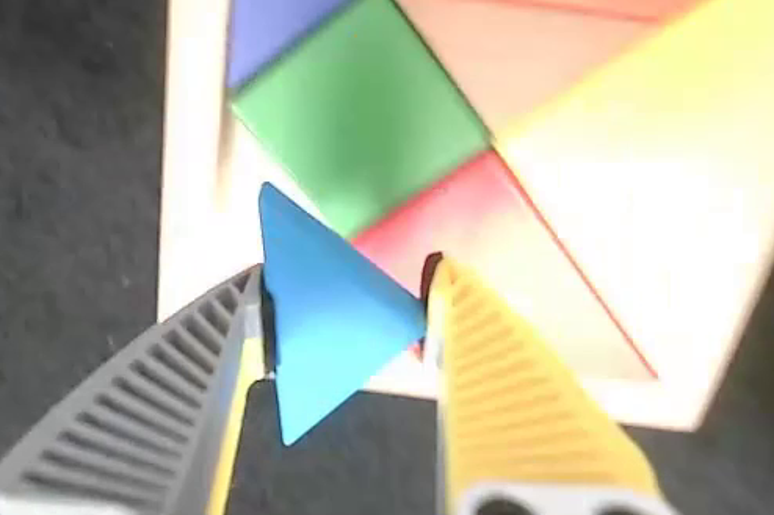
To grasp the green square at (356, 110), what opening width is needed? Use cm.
3.8 cm
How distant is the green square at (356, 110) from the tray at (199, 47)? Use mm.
33 mm
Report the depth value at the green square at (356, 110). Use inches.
5.6 in
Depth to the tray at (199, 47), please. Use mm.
139 mm
